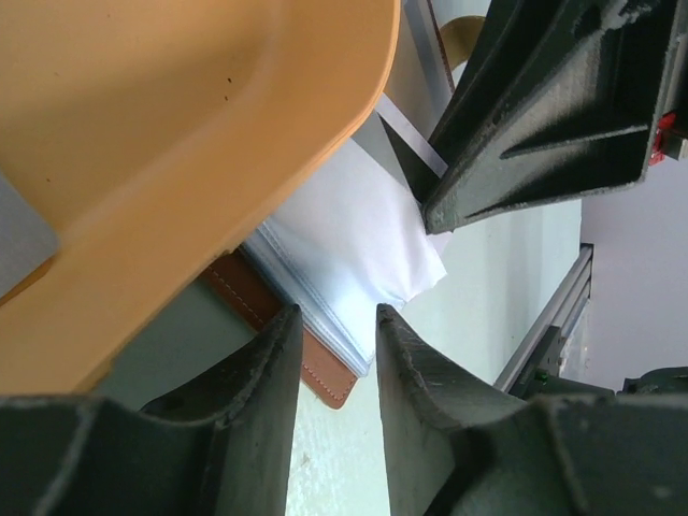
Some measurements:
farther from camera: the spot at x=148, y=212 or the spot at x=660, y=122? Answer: the spot at x=660, y=122
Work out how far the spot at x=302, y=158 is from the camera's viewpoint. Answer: 4.3 inches
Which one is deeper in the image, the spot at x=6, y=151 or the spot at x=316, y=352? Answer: the spot at x=316, y=352
